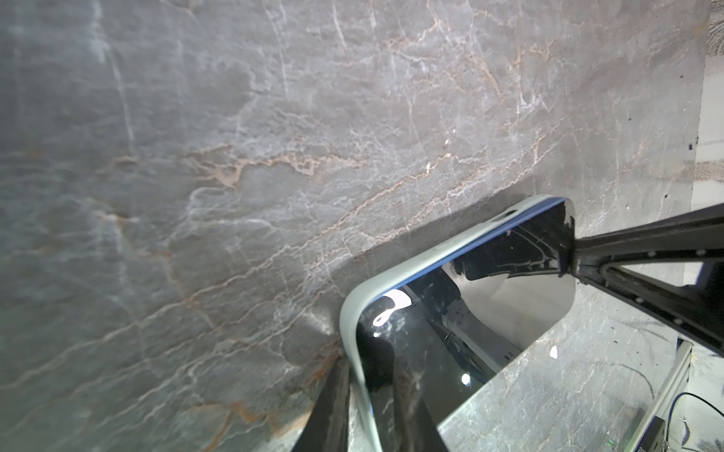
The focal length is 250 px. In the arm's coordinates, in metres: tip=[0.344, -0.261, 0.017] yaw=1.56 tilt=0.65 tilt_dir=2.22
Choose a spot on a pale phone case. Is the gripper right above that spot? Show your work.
Pale phone case: pixel (353, 325)
Where the gripper would land: (368, 368)
Offset right in the picture ≈ -0.007 m
Offset up in the picture ≈ 0.018 m
Picture right, in the arm's axes = (cos(yaw), sin(yaw)) = (cos(1.56), sin(1.56)) = (0.011, 1.000)
Picture up, in the arm's axes = (-sin(yaw), cos(yaw)) = (-1.000, 0.011)
Move = offset right × picture right + offset up × picture up = -0.007 × (0.011, 1.000) + 0.018 × (-1.000, 0.011) = (-0.018, -0.007) m
New position = tip + move = (0.344, -0.261) + (-0.018, -0.007) = (0.326, -0.268) m
Distance to move = √((-0.018)² + (-0.007)²) = 0.019 m
Lined up (within 0.02 m)? 0.019 < 0.02, so yes
